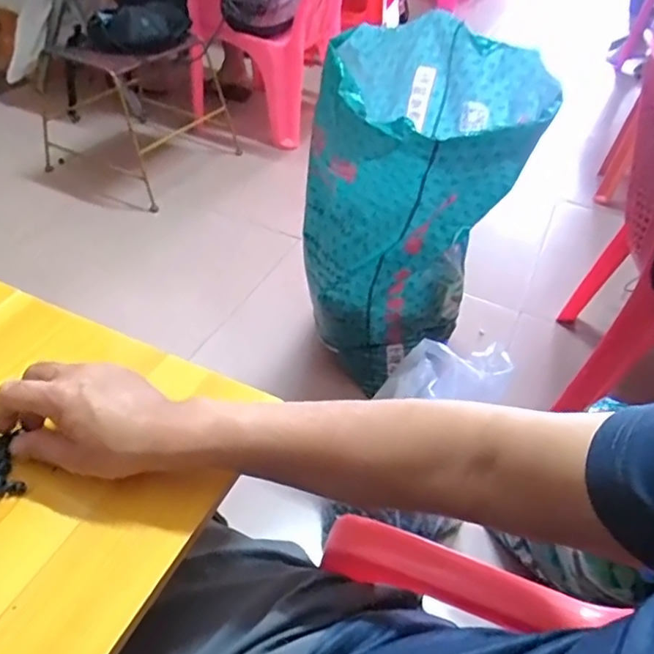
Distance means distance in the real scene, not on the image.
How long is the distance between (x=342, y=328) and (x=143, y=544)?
27.26 inches

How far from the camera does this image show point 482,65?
0.944 m

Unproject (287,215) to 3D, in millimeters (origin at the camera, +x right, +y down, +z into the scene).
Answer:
(-101, -287, 1530)

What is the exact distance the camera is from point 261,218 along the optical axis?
1553 mm

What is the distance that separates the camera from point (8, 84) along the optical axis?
79.61 inches

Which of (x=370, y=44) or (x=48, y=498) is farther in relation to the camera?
(x=370, y=44)

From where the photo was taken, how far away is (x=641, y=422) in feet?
0.943

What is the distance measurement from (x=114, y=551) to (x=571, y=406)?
103.3cm

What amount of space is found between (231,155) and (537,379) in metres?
1.147

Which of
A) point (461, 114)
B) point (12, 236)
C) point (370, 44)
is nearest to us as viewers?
point (370, 44)

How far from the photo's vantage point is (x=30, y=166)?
1.724 metres

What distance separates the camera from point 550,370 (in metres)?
1.368

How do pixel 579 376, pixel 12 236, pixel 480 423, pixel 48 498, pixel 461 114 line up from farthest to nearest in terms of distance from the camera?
1. pixel 12 236
2. pixel 579 376
3. pixel 461 114
4. pixel 48 498
5. pixel 480 423

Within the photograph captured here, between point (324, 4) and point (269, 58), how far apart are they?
213 millimetres

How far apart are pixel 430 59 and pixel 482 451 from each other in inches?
30.33

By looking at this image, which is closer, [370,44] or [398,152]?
[398,152]

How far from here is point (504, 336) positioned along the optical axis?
1.346 metres

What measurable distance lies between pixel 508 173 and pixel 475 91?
24.9cm

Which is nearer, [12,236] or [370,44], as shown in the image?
[370,44]

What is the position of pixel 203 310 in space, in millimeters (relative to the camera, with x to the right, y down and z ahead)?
(-357, -46, 1716)

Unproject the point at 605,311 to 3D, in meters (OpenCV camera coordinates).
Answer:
(0.637, -0.035, 1.319)

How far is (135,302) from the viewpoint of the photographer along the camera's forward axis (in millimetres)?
1717

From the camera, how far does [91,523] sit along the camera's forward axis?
42.4 cm
